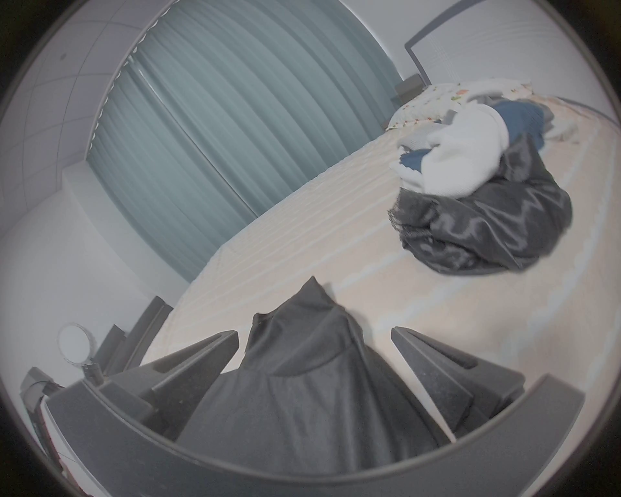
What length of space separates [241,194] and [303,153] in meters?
0.639

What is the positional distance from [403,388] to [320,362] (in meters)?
0.080

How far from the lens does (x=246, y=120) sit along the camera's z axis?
3.432 ft

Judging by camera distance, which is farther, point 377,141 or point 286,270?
point 377,141

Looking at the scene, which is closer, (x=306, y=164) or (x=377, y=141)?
(x=377, y=141)

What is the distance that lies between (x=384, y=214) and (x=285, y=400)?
0.304m

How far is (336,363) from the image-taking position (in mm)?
140

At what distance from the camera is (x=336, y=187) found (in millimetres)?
561

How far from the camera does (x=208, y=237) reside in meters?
1.642

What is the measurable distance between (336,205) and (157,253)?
251.9 centimetres

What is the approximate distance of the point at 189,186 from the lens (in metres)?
1.328

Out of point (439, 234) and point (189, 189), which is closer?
point (439, 234)

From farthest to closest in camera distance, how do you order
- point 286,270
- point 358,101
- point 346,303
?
point 358,101, point 286,270, point 346,303

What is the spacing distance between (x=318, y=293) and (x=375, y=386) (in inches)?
4.63

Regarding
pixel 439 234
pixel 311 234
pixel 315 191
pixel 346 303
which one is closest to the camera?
pixel 439 234

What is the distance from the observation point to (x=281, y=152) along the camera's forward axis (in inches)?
47.00

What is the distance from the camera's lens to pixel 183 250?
1757 millimetres

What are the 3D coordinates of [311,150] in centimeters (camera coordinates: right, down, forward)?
(0.7, -76.1, 118.7)

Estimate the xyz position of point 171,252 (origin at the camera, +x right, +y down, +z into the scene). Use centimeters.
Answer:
(-177.5, 4.5, 177.0)

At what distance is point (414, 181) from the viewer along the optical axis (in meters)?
0.199

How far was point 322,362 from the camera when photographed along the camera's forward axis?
14.7 cm

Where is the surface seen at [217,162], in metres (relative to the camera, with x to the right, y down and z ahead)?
(-0.789, -0.737, 1.219)

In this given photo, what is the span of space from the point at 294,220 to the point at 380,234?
14.70 inches
